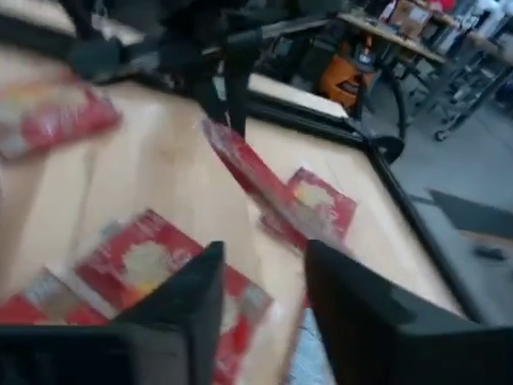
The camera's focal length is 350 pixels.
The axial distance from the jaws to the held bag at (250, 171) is 6.6 cm.
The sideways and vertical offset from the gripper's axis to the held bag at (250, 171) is 0.1 cm to the left and 0.7 cm up.
